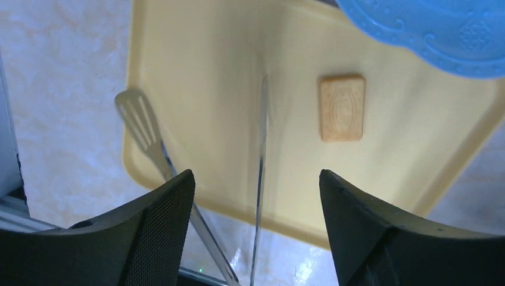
Prompt: If you read the photo like a line of Hebrew text, does the single tan biscuit come before or after the middle?
Response: before

Prompt: To push the single tan biscuit toward the gripper, which side of it should your hand go on, left or right, as seen from the camera?
Response: right

